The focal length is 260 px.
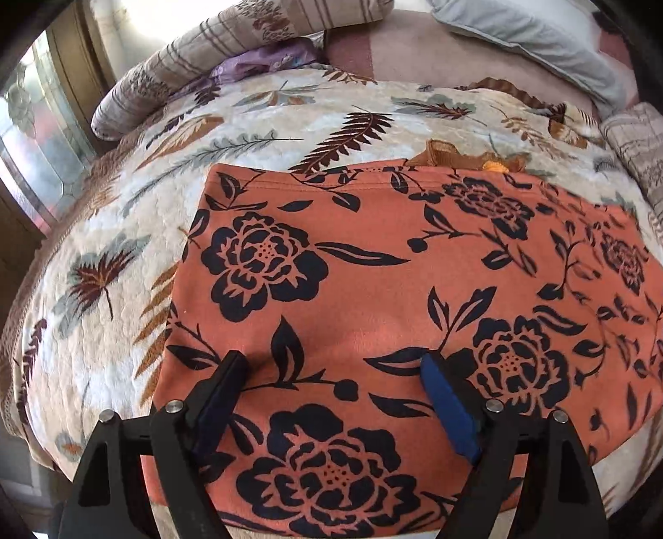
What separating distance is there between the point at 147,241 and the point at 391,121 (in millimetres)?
322

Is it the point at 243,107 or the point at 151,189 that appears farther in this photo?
the point at 243,107

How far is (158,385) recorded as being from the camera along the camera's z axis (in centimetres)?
10.5

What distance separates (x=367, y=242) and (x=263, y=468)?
13.3cm

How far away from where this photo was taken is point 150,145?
0.36m

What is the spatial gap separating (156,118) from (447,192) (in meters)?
0.63

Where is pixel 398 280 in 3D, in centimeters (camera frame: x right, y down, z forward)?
(3.5, 0.6, 13.4)

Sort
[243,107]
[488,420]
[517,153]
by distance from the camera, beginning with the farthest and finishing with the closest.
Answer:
[243,107], [517,153], [488,420]

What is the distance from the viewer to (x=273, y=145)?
279 mm

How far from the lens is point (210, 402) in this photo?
0.07m

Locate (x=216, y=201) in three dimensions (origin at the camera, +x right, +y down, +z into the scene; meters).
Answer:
(-0.084, -0.051, 0.172)

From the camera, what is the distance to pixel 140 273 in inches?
7.10

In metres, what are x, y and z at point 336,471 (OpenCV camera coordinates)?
(0.002, 0.085, 0.085)

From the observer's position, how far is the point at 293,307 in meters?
0.13

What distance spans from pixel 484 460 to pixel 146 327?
206 millimetres

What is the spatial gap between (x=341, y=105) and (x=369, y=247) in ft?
0.99

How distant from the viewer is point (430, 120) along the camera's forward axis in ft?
0.97

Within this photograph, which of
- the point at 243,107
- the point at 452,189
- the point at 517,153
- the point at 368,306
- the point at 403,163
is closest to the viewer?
the point at 368,306

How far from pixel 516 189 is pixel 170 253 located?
31.3cm

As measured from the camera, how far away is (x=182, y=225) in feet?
0.69

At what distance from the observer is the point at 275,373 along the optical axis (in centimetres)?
11.4

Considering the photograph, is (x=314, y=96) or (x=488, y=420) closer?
(x=488, y=420)
